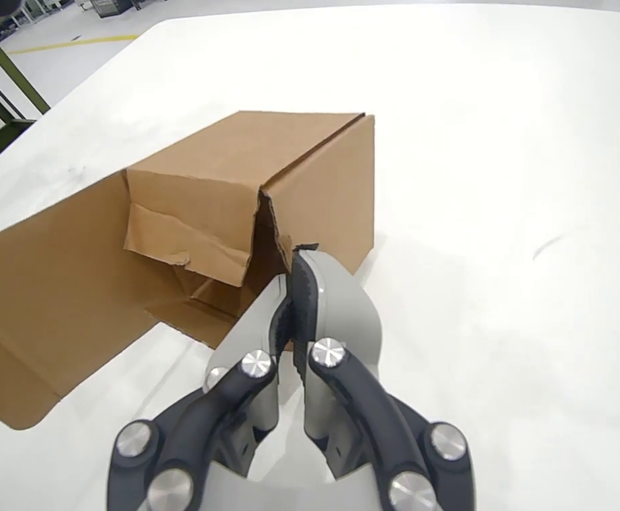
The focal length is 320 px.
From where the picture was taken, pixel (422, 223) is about 21 cm away.
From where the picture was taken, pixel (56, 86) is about 251 cm away.
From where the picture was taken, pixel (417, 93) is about 28 cm away.
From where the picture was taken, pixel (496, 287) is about 17 cm away.
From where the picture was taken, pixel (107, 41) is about 289 cm away.
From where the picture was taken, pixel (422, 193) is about 22 cm away.
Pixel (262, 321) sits 10 cm from the camera.
